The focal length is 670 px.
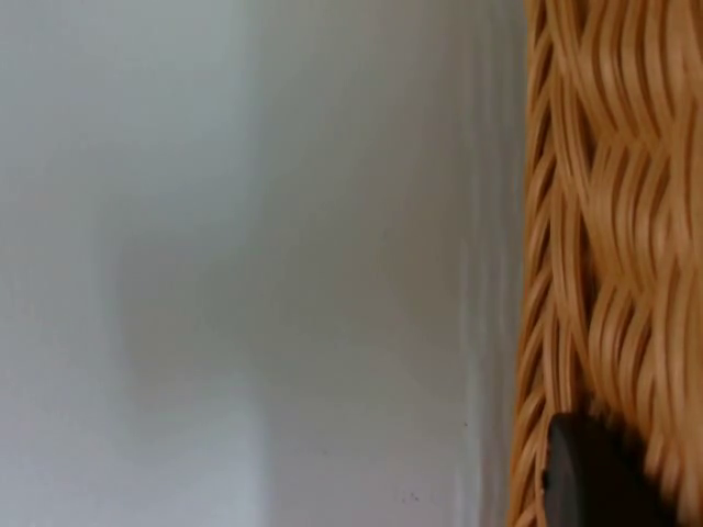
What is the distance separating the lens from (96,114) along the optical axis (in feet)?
0.408

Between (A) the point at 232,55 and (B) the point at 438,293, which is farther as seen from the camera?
(B) the point at 438,293

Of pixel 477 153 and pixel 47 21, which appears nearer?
pixel 47 21

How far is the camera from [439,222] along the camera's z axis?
157 millimetres

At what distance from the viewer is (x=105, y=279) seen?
12.7 centimetres

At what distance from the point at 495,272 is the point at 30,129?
10.5cm

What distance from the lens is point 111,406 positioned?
0.426ft

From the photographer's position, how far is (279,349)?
5.64 inches

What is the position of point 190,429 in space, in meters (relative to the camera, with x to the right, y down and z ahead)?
(-0.033, 0.031, 0.137)

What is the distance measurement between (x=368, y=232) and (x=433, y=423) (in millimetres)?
49

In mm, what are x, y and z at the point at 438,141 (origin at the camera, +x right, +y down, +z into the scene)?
(19, -31, 155)

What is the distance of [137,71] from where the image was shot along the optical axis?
0.416ft

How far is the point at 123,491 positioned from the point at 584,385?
0.089m

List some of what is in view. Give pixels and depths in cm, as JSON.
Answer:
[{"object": "wicker wall", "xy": [615, 219], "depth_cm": 10.0}]

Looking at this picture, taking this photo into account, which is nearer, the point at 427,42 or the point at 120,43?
the point at 120,43

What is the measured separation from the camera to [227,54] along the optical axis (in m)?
0.133

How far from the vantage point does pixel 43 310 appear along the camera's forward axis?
12.3cm
